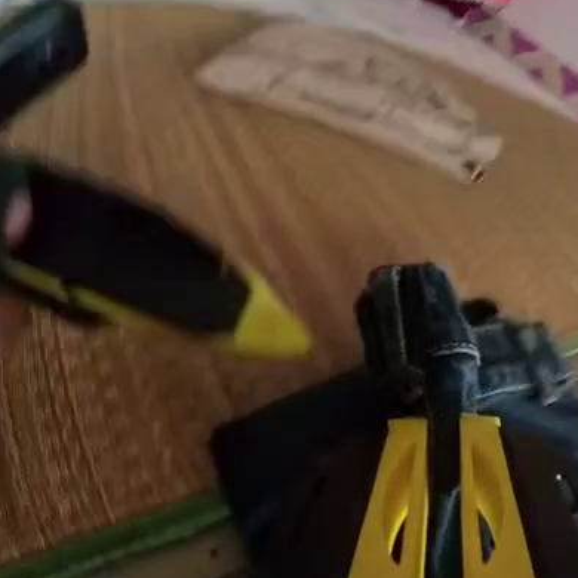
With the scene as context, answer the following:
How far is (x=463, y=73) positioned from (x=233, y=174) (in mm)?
1482

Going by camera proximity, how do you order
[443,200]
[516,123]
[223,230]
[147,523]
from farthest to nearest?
[516,123], [443,200], [223,230], [147,523]

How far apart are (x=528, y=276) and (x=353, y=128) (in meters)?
0.439

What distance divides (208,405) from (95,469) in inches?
4.43

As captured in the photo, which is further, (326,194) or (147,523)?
(326,194)

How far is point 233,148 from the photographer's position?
68.1 centimetres

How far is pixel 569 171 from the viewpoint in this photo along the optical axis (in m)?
1.260

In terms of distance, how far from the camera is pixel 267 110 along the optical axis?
2.639 ft

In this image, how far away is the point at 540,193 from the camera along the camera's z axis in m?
0.988

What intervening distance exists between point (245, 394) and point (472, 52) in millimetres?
2465

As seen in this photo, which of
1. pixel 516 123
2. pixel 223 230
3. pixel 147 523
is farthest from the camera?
pixel 516 123

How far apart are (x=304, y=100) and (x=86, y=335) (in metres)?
0.604

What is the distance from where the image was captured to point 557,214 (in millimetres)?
945

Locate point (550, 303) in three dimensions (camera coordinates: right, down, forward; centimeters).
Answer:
(44.5, 0.4, 64.6)

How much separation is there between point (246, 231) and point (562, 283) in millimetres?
589

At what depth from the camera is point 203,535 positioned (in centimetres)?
30.1

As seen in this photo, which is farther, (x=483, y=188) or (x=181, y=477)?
(x=483, y=188)

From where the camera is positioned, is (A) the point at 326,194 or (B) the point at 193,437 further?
(A) the point at 326,194

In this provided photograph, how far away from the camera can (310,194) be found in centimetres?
64.2

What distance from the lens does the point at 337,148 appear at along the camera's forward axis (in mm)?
770

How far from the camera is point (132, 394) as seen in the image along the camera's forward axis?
14.80 inches

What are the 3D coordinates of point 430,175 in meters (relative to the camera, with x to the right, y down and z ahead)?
(0.259, -0.232, 0.812)

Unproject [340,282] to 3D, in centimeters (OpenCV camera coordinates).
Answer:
(6.1, -0.8, 52.9)
